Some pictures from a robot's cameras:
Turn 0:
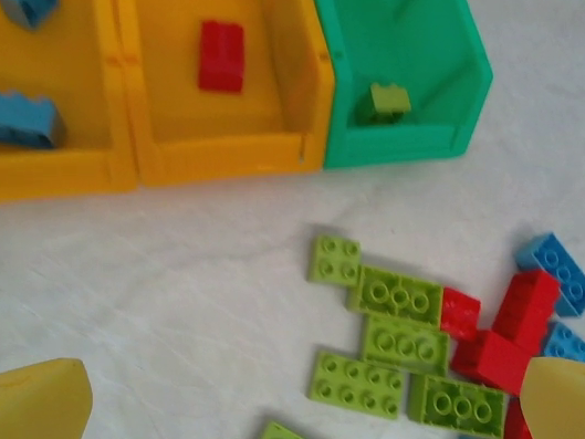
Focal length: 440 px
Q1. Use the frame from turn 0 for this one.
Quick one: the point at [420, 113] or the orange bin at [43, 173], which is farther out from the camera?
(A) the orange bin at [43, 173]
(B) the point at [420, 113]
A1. (B) the point at [420, 113]

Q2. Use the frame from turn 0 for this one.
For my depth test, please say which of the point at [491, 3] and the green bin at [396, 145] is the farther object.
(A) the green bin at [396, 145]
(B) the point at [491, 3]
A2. (B) the point at [491, 3]

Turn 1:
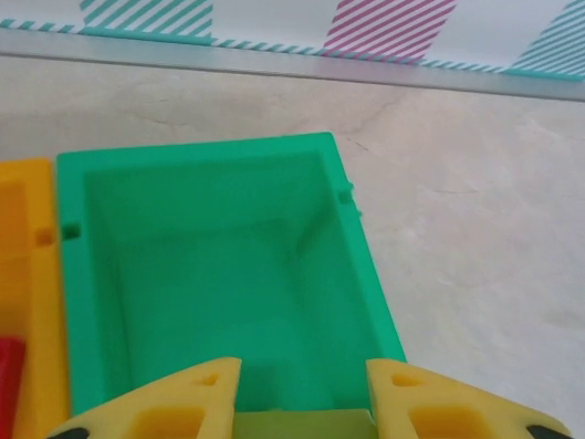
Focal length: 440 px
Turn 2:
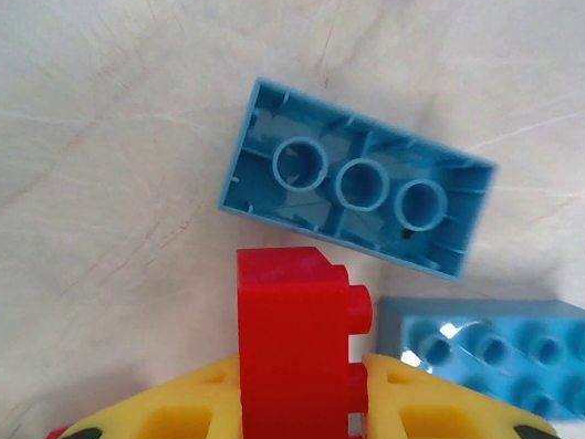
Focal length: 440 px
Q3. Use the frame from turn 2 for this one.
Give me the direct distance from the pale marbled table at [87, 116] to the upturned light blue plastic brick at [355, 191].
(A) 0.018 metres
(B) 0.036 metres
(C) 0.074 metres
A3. (C) 0.074 metres

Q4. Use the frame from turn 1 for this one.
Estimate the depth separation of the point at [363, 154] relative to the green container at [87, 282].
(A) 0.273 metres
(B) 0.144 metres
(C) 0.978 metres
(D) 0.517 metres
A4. (B) 0.144 metres

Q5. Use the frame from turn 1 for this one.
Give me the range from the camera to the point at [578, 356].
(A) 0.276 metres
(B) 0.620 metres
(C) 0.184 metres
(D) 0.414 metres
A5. (A) 0.276 metres

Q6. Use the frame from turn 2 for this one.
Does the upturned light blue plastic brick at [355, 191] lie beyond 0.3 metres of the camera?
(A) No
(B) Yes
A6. (A) No

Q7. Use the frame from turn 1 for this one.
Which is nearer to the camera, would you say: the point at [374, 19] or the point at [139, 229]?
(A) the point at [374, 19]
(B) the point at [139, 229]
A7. (B) the point at [139, 229]

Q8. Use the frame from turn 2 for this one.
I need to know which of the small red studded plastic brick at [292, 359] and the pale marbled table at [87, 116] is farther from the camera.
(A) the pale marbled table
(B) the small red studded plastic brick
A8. (A) the pale marbled table

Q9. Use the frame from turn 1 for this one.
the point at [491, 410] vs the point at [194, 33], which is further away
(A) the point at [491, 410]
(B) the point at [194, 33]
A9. (B) the point at [194, 33]

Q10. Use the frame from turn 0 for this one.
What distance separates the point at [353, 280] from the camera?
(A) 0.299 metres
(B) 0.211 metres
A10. (A) 0.299 metres

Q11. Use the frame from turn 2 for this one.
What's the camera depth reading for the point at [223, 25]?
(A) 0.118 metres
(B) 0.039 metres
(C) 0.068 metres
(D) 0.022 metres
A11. (A) 0.118 metres

